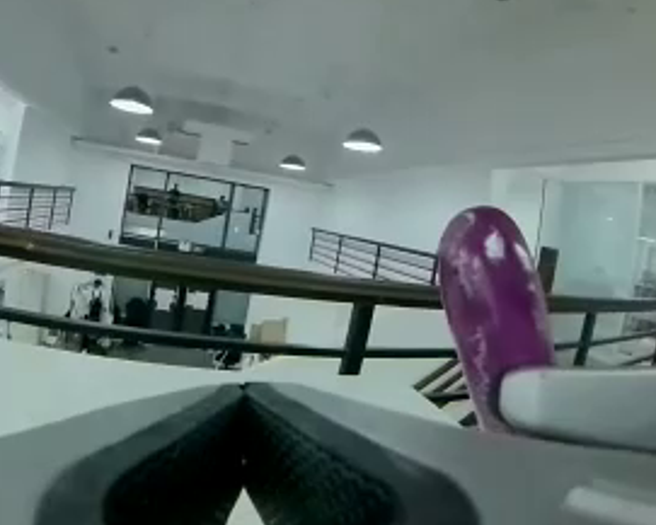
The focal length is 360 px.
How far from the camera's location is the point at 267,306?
908.0cm

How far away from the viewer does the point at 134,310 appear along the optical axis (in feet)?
26.64

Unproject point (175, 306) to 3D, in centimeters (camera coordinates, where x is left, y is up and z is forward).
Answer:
(372.0, -115.3, 851.9)

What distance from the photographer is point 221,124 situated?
6.52 meters

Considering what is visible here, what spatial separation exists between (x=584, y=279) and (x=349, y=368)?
5.54m

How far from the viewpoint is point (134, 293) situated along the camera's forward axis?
8171 mm

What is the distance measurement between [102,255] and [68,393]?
367 millimetres

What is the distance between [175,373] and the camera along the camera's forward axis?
0.81 metres

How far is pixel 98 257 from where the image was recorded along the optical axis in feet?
2.62

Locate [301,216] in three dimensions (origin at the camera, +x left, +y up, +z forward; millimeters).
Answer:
(591, 1046, 8300)

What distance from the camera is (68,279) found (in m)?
6.96

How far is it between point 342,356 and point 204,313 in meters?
8.39

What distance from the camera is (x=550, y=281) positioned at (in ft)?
12.76
